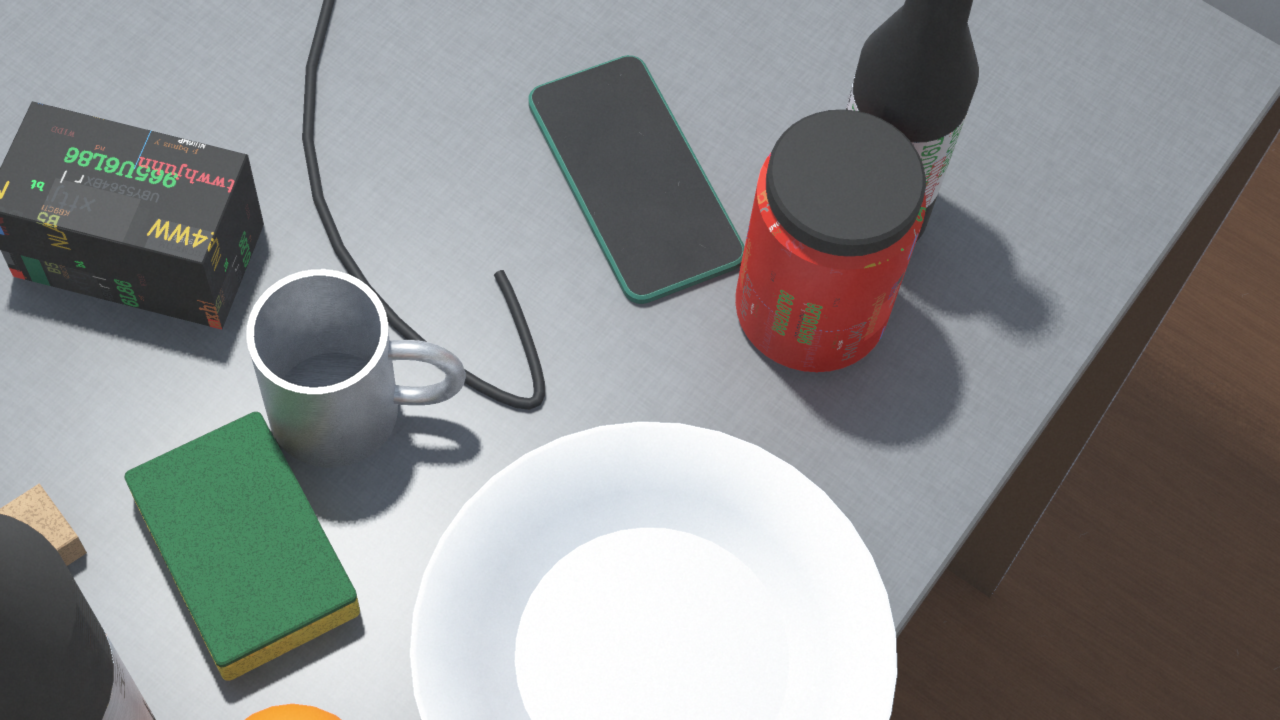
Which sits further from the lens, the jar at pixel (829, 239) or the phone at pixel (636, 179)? the phone
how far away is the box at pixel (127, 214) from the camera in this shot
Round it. ~100 centimeters
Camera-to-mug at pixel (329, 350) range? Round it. ~105 centimeters
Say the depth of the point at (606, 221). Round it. ~109 centimeters
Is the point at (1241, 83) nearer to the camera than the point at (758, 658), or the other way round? the point at (758, 658)
